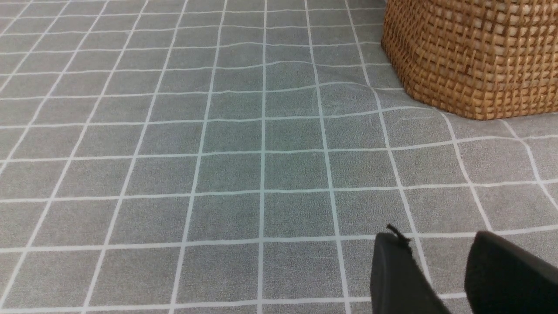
Between the point at column 304, row 179 and the point at column 336, row 105, which is further from where the shot was taken? the point at column 336, row 105
From the camera, how far is the point at column 365, row 200 in cm? 25.7 centimetres or so.
Compute the depth of the point at column 328, row 100 in camera coordinates. Measure in cm. Close to 33.1 centimetres.
What distance is the point at column 372, row 43 from the camera at in cm? The camera is 39.6 centimetres from the point at column 372, row 43.
Estimate the real-world distance between the point at column 365, row 200 and the point at column 372, row 43. Measure in cm. roughly 20.4 centimetres
Estimate how far the point at column 329, row 285 lies from the point at column 336, row 105 in the physical scene. Measure in cm. 16.0 centimetres
distance from camera to the point at column 39, row 162 in cm? About 28.7 centimetres.
Is the point at column 329, row 285 at less than 10 centimetres from the camera? nope
